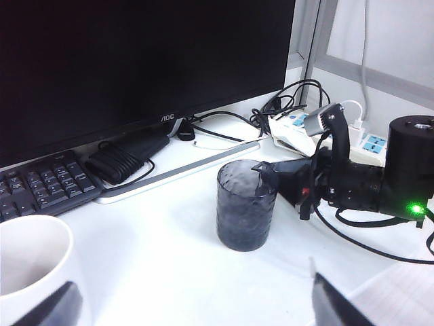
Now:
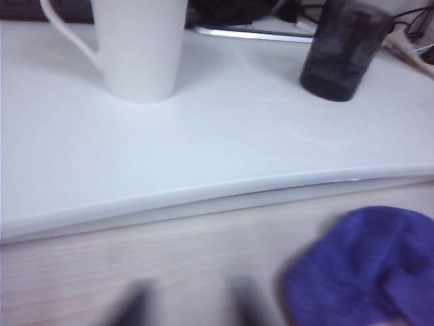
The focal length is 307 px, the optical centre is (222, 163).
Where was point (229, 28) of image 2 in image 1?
[133, 181]
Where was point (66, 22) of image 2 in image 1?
out of view
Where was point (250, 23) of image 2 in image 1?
[152, 160]
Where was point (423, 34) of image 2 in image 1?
[306, 102]
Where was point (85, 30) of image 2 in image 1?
out of view
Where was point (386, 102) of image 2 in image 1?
[291, 223]
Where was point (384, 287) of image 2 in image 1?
out of view
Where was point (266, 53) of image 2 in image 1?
[174, 201]
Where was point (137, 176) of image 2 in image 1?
out of view
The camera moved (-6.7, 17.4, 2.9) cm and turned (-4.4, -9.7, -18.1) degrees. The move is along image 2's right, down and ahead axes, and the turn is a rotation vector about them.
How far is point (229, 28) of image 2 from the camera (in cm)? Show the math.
Match in image 1: (133, 181)
Lens distortion: small
Without the rotation = (133, 181) rotated by (4.4, 9.7, 18.1) degrees = (189, 138)
Parallax in y = 138 − 28 = 110 px
Pixels from centre = 138 − 163 = -25 px
Depth = (focal length × move down − pixels from centre × move ahead) / parallax = (307 × 17.4 − (-25) × 2.9) / 110 = (5341.8 − (-72.5)) / 110 = 5414.3 / 110 = 49.2 cm
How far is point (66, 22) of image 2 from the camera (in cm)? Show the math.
Match in image 1: out of view, so can't triangulate
Depth ≈ 40.6 cm
